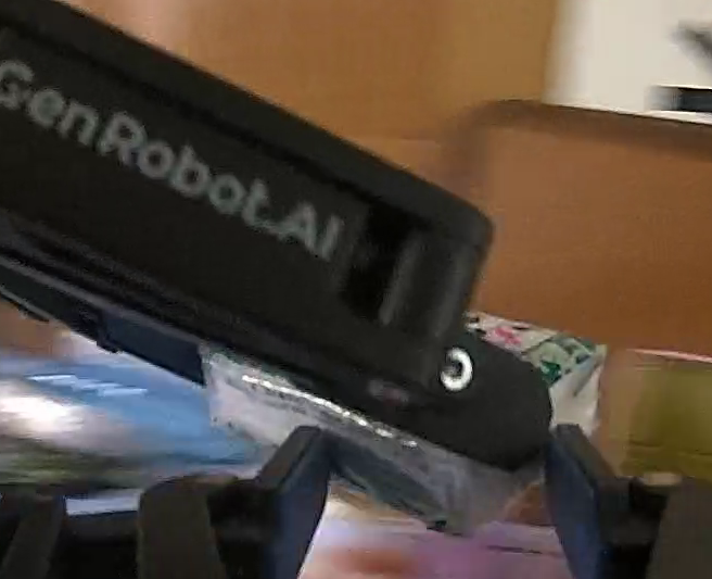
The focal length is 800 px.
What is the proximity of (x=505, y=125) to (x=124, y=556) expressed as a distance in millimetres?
522

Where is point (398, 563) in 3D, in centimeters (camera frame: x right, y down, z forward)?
(1.4, 9.7, 27.4)

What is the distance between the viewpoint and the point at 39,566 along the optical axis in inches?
2.95

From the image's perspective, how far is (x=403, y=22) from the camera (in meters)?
0.591

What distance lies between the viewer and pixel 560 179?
557 mm

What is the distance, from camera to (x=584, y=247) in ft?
1.801

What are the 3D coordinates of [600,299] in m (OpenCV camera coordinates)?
(0.169, 0.007, 0.544)

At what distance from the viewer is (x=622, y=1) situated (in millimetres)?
562

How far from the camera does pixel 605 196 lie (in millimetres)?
550

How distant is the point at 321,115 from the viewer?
61.6 centimetres

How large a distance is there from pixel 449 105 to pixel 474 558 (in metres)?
0.392

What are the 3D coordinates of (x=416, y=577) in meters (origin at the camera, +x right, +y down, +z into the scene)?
(0.020, 0.103, 0.276)

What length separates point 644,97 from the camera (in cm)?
57.1

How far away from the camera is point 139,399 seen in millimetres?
461
